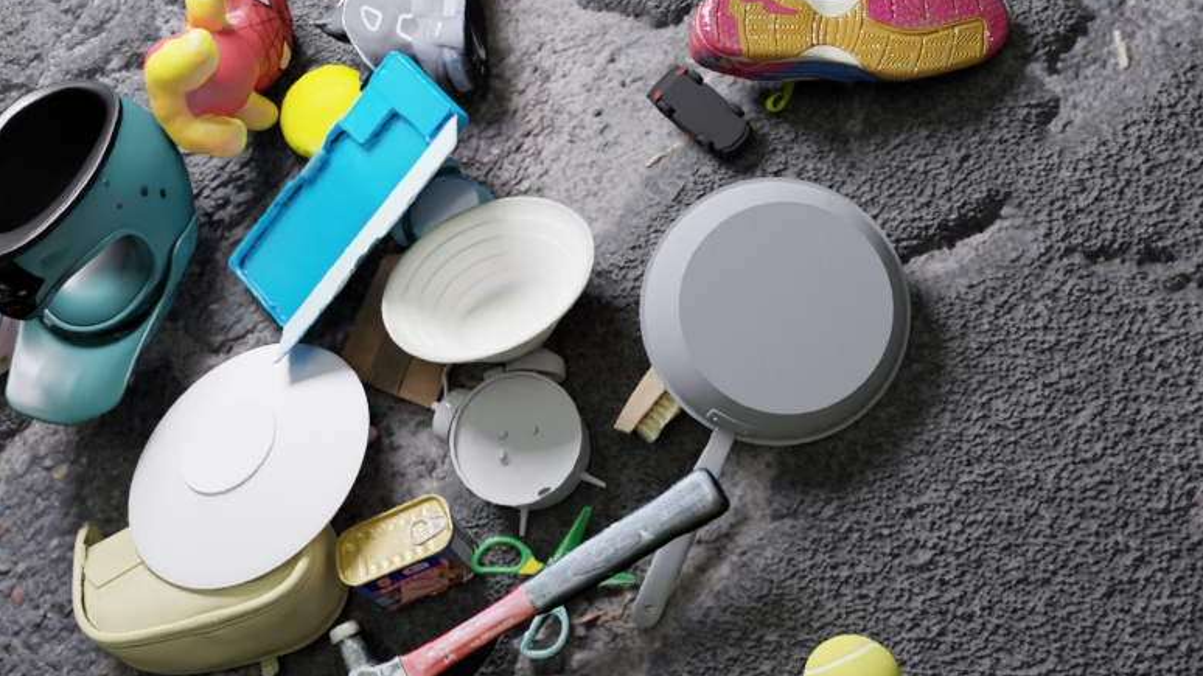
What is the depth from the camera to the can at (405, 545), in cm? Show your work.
Edge pixels: (343, 582), (463, 530)
Physical size across the view: about 10.3 cm
Size in the image = sqrt((463 - 343)^2 + (582 - 530)^2) = 131 px
Focal length: about 1430 px
Distance from the camera = focal length * physical size / size in the image = 1430 * 10.3 / 131 = 112.4 cm
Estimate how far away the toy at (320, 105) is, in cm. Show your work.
Edge pixels: (353, 68), (292, 149)
Physical size across the view: about 9.3 cm
Size in the image = sqrt((353 - 292)^2 + (149 - 68)^2) = 101 px
Distance from the camera = focal length * physical size / size in the image = 1430 * 9.3 / 101 = 131.7 cm
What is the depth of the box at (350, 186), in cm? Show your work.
Edge pixels: (436, 84), (263, 308)
Physical size across the view: about 23.8 cm
Size in the image = sqrt((436 - 263)^2 + (308 - 84)^2) = 283 px
Distance from the camera = focal length * physical size / size in the image = 1430 * 23.8 / 283 = 120.3 cm
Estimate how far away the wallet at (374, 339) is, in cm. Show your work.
Edge pixels: (378, 266), (433, 406)
Physical size across the view: about 12.8 cm
Size in the image = sqrt((433 - 378)^2 + (406 - 266)^2) = 150 px
Distance from the camera = focal length * physical size / size in the image = 1430 * 12.8 / 150 = 122.0 cm
